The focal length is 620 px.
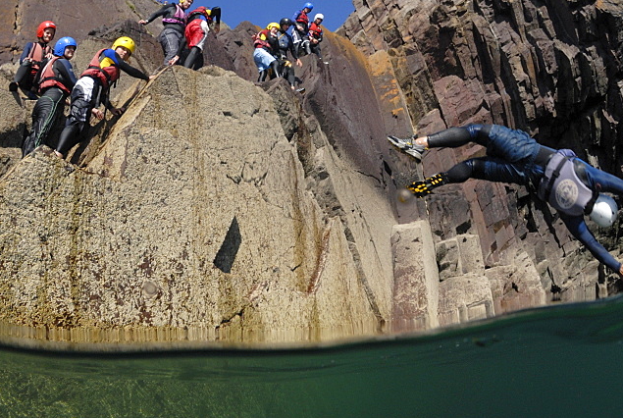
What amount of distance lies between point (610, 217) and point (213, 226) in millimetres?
4223

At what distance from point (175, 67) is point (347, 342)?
436 centimetres

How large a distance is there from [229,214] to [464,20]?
12511mm

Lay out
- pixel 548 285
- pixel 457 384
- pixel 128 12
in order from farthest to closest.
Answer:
pixel 128 12
pixel 548 285
pixel 457 384

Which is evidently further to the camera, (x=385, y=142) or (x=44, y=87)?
(x=385, y=142)

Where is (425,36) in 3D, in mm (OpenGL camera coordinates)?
(3172, 4819, -17216)

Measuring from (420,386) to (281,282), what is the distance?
5.12 metres

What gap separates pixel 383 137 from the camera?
46.2 ft

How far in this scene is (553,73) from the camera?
52.6ft

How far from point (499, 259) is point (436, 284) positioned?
148 inches

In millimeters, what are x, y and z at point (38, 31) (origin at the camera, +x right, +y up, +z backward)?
(-4045, 2623, -8841)

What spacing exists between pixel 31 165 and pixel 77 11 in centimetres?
1175

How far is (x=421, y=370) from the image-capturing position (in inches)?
419

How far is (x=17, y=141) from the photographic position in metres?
9.05

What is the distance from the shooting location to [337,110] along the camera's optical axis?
478 inches

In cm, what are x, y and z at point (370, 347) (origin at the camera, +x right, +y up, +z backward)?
(83, -197, -901)

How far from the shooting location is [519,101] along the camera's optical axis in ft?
53.1

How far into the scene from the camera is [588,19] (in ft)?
51.0

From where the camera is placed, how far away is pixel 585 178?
6986 millimetres

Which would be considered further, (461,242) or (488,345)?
(461,242)

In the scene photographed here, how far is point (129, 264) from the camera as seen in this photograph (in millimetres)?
5768

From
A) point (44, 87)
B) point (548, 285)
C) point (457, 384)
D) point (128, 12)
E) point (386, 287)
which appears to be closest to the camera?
point (44, 87)

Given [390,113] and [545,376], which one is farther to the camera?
[390,113]
